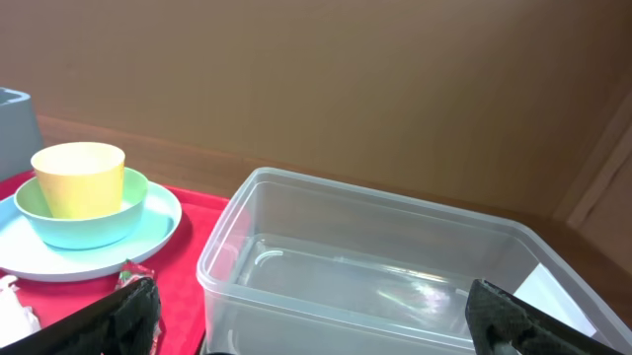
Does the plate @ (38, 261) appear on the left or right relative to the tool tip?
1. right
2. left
2.
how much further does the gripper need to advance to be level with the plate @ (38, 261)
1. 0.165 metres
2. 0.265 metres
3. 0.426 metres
1.
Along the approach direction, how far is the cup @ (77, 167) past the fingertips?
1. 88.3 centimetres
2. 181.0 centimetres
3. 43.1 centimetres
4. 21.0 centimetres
4.
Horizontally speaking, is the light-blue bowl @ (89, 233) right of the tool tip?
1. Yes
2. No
2.
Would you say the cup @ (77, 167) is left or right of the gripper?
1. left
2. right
1.
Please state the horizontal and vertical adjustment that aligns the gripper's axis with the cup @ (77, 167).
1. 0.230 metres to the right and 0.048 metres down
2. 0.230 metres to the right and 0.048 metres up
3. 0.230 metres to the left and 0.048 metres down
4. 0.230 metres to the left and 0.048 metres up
3.
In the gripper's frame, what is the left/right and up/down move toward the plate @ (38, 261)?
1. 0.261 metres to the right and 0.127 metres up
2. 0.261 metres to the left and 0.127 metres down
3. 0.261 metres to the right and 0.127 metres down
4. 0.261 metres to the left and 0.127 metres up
2.
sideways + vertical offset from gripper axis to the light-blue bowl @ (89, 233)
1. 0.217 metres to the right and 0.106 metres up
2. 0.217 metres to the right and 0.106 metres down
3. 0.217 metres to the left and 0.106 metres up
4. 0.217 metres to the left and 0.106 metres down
4.
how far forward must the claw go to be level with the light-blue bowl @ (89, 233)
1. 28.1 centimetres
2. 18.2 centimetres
2.
